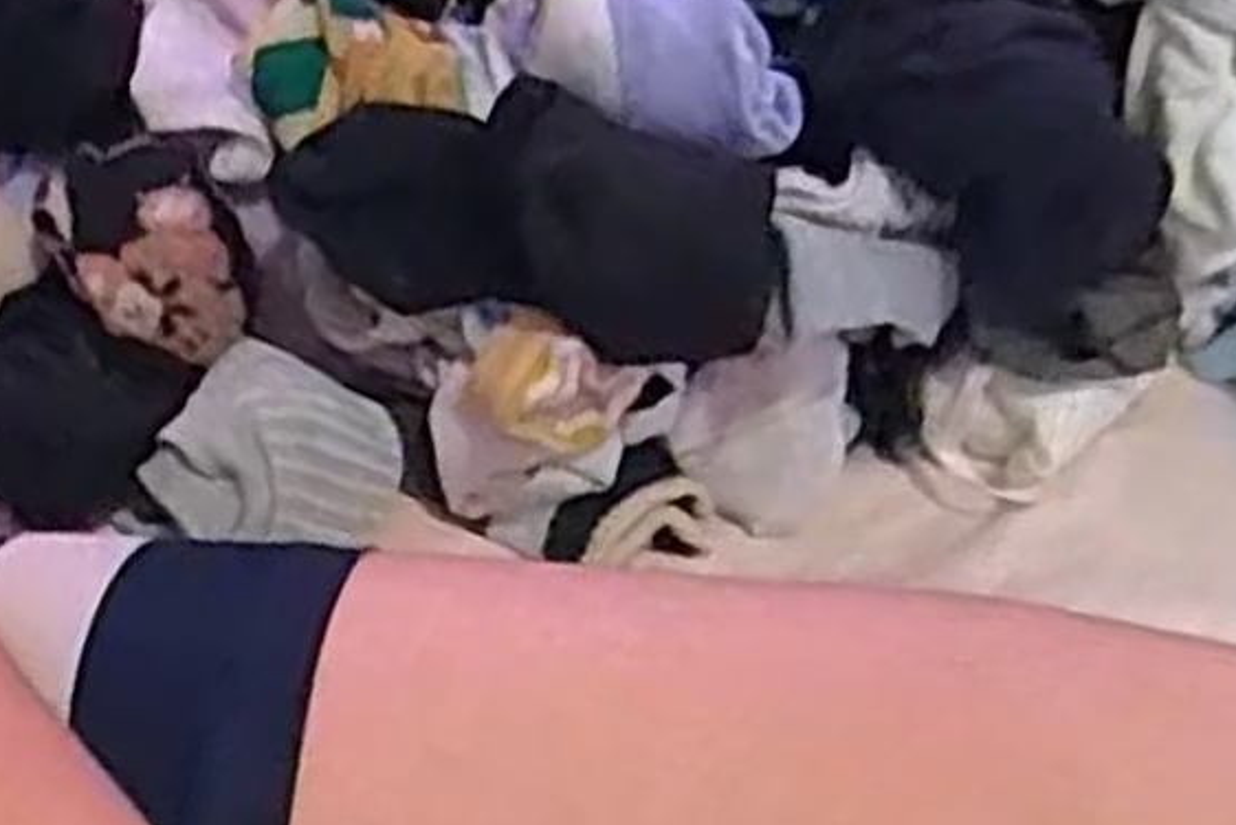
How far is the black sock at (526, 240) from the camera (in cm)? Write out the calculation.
Endpoints: (273, 167), (787, 284)
Actual size ~ 15.1 cm
Size in pixels = sqrt((787 - 273)**2 + (284 - 167)**2) = 527 px
Focal length ~ 1750 px
Depth = focal length * actual size / size in pixels = 1750 * 15.1 / 527 = 50.1 cm
